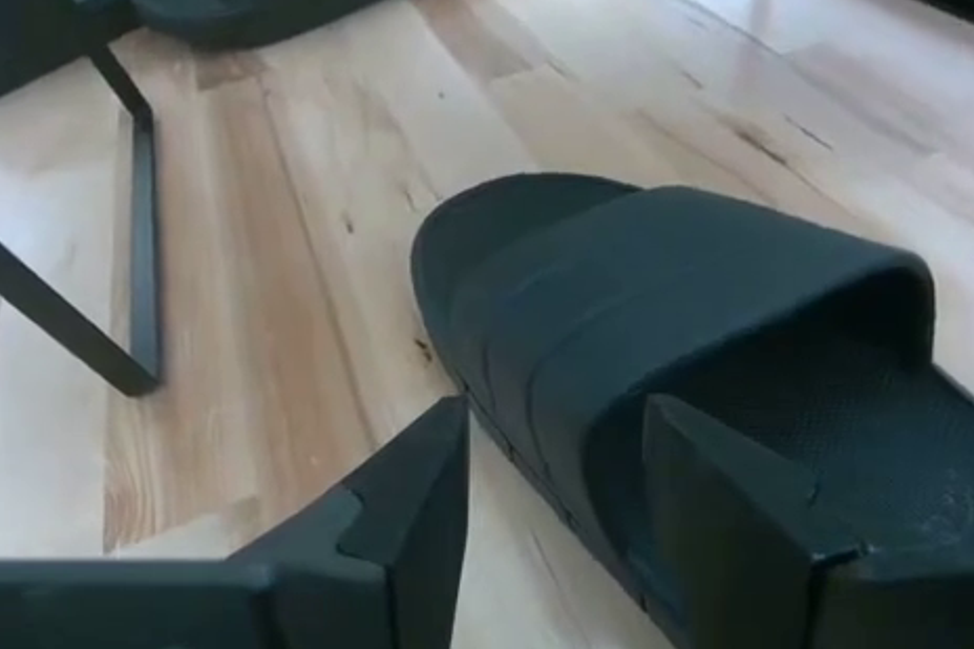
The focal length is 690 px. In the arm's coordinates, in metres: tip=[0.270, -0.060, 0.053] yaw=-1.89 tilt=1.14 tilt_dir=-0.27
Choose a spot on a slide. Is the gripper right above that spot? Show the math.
Slide: at (744, 385)
Spot straight below the gripper: (568, 592)
Error right in the image ≈ 0.042 m
Error up in the image ≈ 0.031 m
Image right, in the arm's axes = (cos(yaw), sin(yaw)) = (cos(-1.89), sin(-1.89)) = (-0.314, -0.949)
Image up, in the arm's axes = (-sin(yaw), cos(yaw)) = (0.949, -0.314)
Move = error right * image right + error up * image up = 0.042 * (-0.314, -0.949) + 0.031 * (0.949, -0.314) = (0.016, -0.050) m
Goal = tip + move = (0.270, -0.060) + (0.016, -0.050) = (0.286, -0.110) m
Distance to move = sqrt(0.016^2 + (-0.050)^2) = 0.052 m
Lined up (within 0.02 m)? 0.052 >= 0.02, so no
